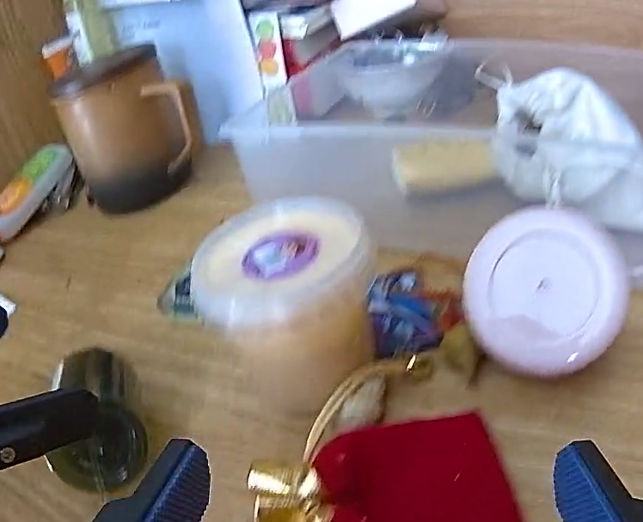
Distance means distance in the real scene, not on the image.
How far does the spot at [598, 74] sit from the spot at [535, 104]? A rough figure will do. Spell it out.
Nine centimetres
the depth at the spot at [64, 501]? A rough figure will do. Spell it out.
Nineteen centimetres
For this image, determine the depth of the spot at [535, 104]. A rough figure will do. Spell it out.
Twenty-six centimetres
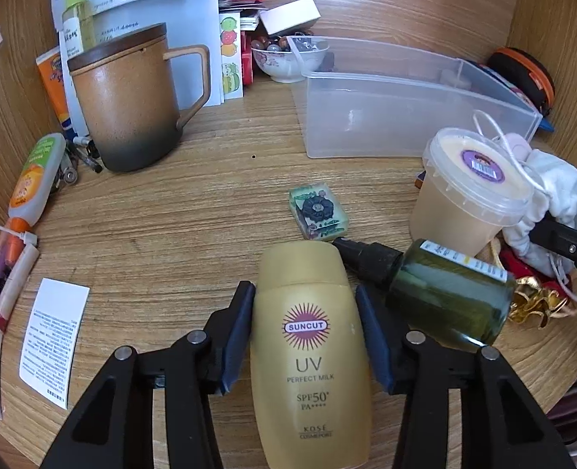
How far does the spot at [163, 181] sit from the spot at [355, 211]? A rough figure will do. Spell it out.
Fifteen centimetres
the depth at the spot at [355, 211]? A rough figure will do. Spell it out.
Seventeen centimetres
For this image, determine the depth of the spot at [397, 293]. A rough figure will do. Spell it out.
Ten centimetres
